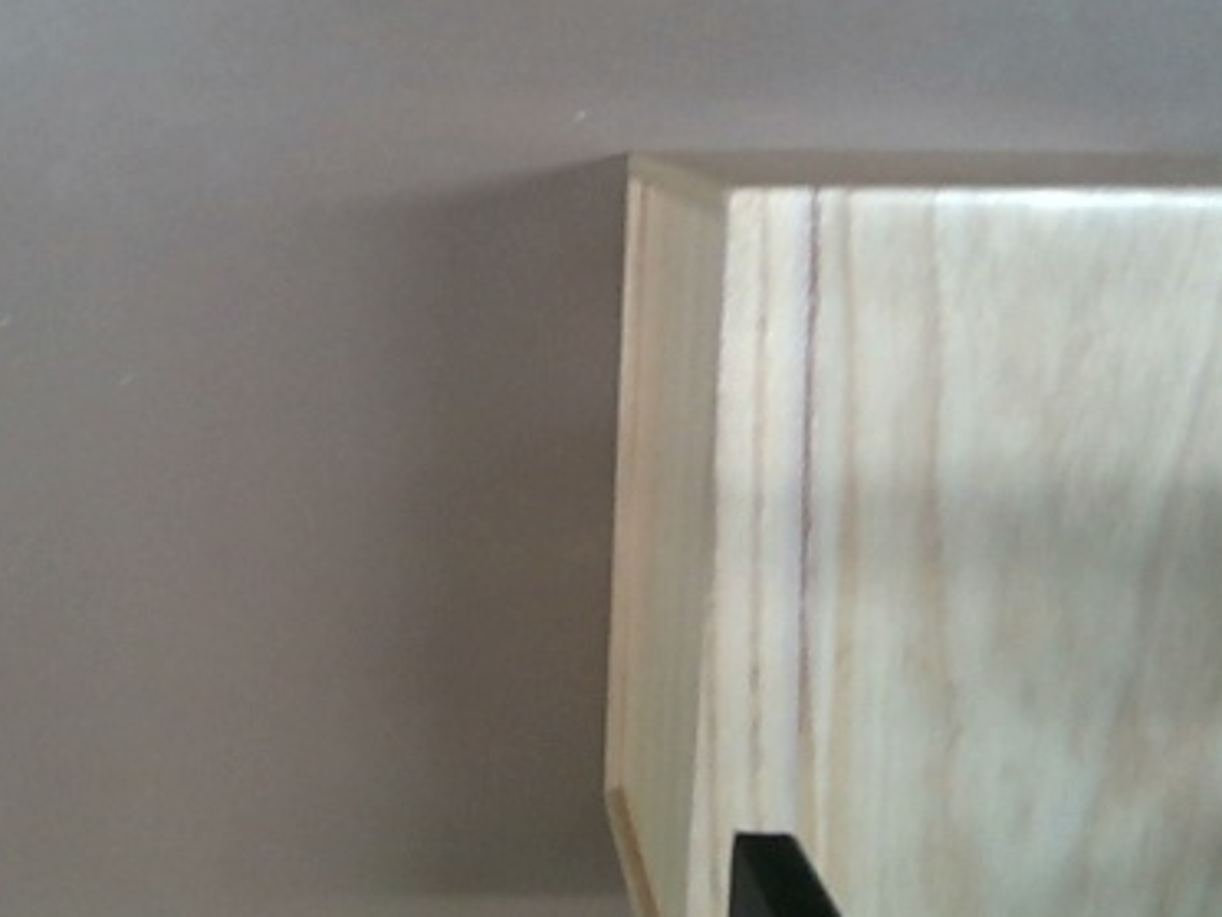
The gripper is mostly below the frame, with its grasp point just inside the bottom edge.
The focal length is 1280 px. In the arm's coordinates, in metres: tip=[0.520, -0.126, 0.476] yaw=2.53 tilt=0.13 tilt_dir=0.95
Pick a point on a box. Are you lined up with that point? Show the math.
Box: at (1023, 612)
Spot straight below the gripper: (417, 340)
Error right in the image ≈ 0.217 m
Error up in the image ≈ -0.070 m
Image right, in the arm's axes = (cos(yaw), sin(yaw)) = (cos(2.53), sin(2.53)) = (-0.819, 0.574)
Image up, in the arm's axes = (-sin(yaw), cos(yaw)) = (-0.574, -0.819)
Move = error right * image right + error up * image up = 0.217 * (-0.819, 0.574) + (-0.070) * (-0.574, -0.819) = (-0.138, 0.182) m
Target = tip + move = (0.520, -0.126) + (-0.138, 0.182) = (0.382, 0.056) m
Distance to move = sqrt((-0.138)^2 + 0.182^2) = 0.228 m
Lined up (within 0.02 m)? 0.228 >= 0.02, so no
